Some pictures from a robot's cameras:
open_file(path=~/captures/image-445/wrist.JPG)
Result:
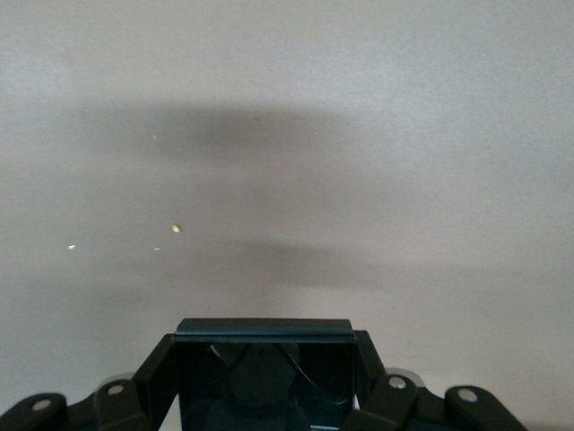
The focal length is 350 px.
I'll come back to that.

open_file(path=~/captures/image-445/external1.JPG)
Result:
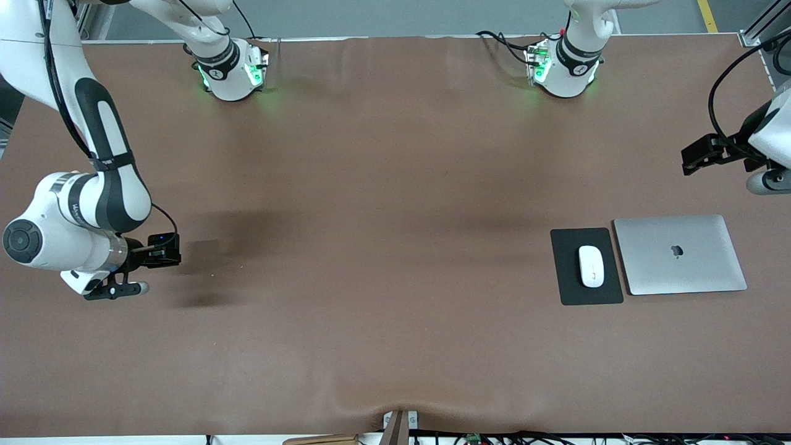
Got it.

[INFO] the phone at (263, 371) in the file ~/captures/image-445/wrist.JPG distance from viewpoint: 136 millimeters
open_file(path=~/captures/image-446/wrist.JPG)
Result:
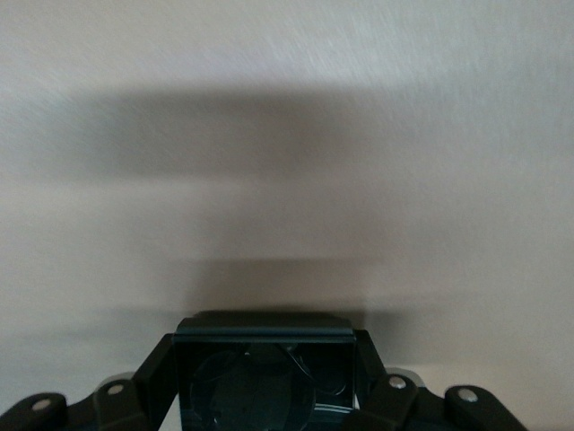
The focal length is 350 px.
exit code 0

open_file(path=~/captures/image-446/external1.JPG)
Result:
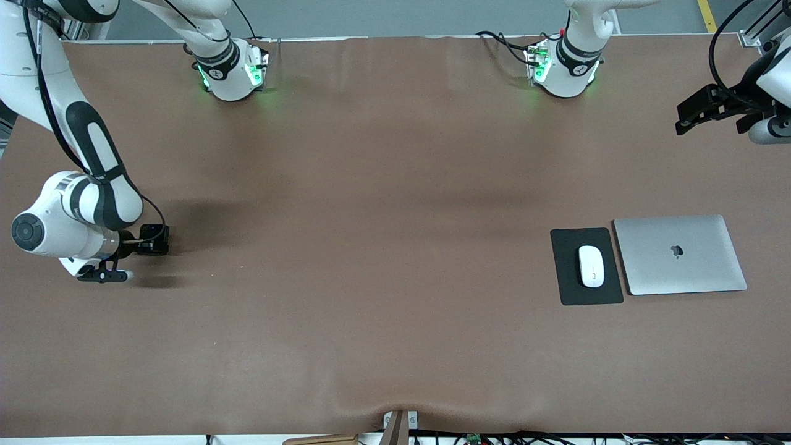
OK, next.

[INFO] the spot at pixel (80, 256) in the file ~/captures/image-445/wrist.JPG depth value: 254 millimeters
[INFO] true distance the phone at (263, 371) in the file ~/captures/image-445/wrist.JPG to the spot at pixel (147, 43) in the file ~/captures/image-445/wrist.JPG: 198 millimeters
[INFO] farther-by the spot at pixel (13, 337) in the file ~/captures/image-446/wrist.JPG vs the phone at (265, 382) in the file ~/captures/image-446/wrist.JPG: 25 millimeters
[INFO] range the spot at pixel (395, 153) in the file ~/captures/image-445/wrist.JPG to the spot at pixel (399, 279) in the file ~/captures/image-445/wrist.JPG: 87 millimeters
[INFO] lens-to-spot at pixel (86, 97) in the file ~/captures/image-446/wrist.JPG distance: 126 millimeters
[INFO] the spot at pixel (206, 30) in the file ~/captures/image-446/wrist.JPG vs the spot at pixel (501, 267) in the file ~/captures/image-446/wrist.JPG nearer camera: the spot at pixel (206, 30) in the file ~/captures/image-446/wrist.JPG
